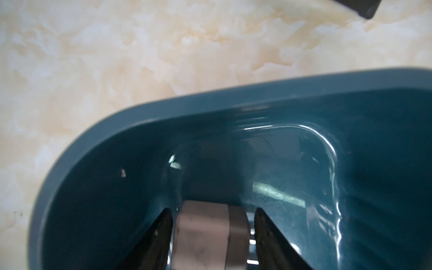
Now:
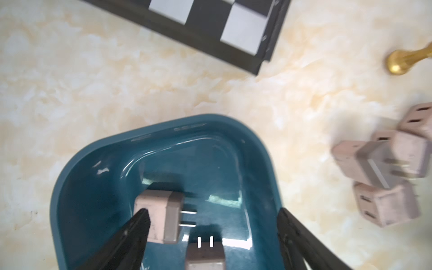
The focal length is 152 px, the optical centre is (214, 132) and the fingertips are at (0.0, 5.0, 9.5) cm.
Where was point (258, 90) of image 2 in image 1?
[367, 45]
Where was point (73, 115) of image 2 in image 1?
[64, 76]
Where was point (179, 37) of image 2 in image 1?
out of view
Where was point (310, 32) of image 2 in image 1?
out of view
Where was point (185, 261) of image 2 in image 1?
out of view
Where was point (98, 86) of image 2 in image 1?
[100, 28]
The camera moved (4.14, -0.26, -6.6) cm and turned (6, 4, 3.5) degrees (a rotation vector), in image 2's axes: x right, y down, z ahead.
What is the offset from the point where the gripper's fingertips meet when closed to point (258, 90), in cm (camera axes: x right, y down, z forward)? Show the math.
Same point in image 1: (367, 45)
Lens distortion: small
Corrected for the turn = (367, 45) rotated by (-6, -4, -3.5) degrees = (336, 62)
Shift in x = 336 - 258 = 78 px
Pixels from centre = 336 - 214 = 122 px
Depth = (focal length * move right - pixels from centre * move ahead) / shift = (152 * 4.14 - 122 * (-6.6)) / 78 = (629.28 - (-805.2)) / 78 = 1434.48 / 78 = 18.4 cm
Right of the camera ≈ 5.3 cm
Down from the camera ≈ -4.7 cm
From the fingertips = (right, down, depth) - fingertips = (5.3, -4.7, 18.4) - (0.0, 5.0, 9.5) = (5.3, -9.7, 8.9) cm
Would the fingertips close on that exact spot? no
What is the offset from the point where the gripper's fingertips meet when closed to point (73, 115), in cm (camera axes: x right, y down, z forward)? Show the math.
Same point in image 1: (64, 76)
Lens distortion: small
Corrected for the turn = (64, 76) rotated by (-6, -4, -3.5) degrees = (44, 100)
Shift in x = 44 - 73 = -29 px
Pixels from centre = 44 - 214 = -170 px
Depth = (focal length * move right - pixels from centre * move ahead) / shift = (152 * 4.14 - (-170) * (-6.6)) / (-29) = (629.28 - 1122) / (-29) = -492.72 / (-29) = 17.0 cm
Right of the camera ≈ -15.8 cm
Down from the camera ≈ -1.7 cm
From the fingertips = (right, down, depth) - fingertips = (-15.8, -1.7, 17.0) - (0.0, 5.0, 9.5) = (-15.8, -6.7, 7.5) cm
Would the fingertips close on that exact spot? no
